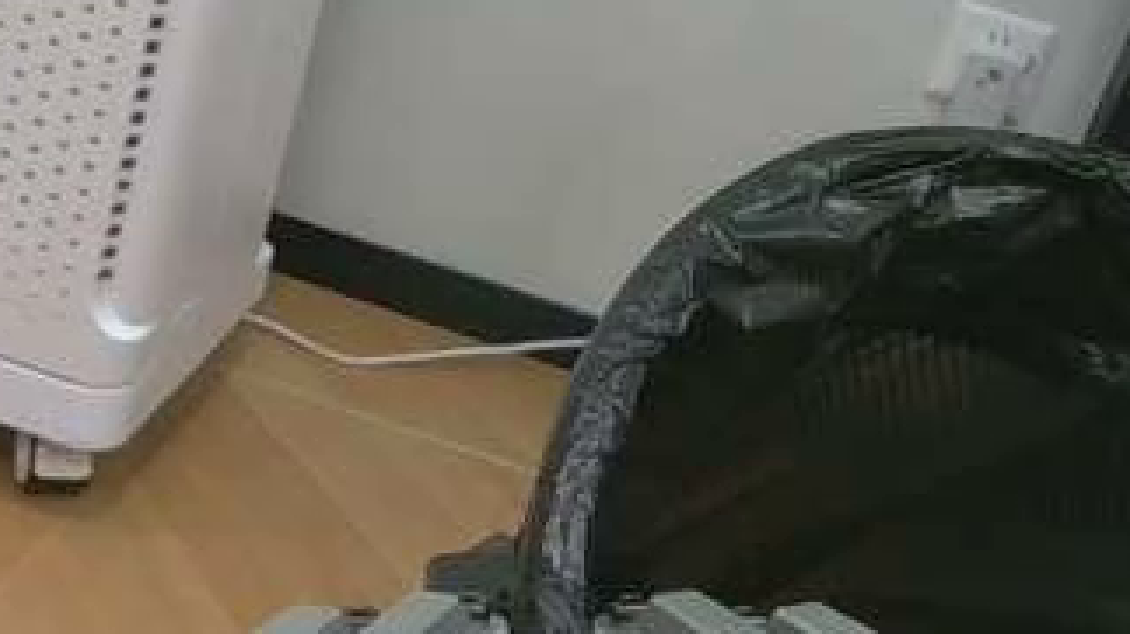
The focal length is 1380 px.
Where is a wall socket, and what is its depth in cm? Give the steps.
Location: (991, 64)
Endpoints: (938, 53), (1038, 85)
Apparent size = √((1038 - 938)² + (85 - 53)²) = 105 px
Real size ≈ 8.9 cm
Distance from the camera = focal length × real size / apparent size = 1380 × 8.9 / 105 = 117.0 cm
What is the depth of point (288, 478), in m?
1.001
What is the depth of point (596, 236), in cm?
129.6
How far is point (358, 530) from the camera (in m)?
0.961
